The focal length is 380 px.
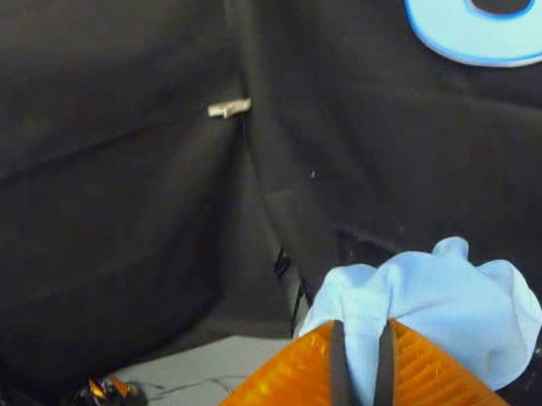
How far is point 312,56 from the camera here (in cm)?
78.2

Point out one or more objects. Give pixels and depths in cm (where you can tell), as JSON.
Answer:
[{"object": "pale floor", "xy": [195, 371], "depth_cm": 123.8}, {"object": "pale blue cloth", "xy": [444, 303]}]

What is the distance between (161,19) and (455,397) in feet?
3.359

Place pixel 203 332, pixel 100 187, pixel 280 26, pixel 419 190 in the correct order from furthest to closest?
pixel 203 332 → pixel 100 187 → pixel 280 26 → pixel 419 190

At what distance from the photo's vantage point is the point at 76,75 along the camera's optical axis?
0.795 metres

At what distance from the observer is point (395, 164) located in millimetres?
735

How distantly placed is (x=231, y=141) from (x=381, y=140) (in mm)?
469

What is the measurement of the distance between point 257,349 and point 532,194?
110.5 cm

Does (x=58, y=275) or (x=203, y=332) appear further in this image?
(x=203, y=332)

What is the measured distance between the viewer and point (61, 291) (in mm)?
939

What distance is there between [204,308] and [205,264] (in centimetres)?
19.1

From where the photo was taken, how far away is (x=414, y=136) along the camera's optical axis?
2.166ft

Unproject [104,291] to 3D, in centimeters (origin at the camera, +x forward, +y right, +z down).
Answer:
(101.2, -49.7, 29.5)

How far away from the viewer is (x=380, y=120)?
711mm

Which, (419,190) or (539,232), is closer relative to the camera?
(539,232)

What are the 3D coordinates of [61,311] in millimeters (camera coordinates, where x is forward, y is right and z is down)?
(954, -636, 365)

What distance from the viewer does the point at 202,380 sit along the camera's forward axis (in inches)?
47.24

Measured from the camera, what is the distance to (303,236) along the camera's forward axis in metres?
1.112
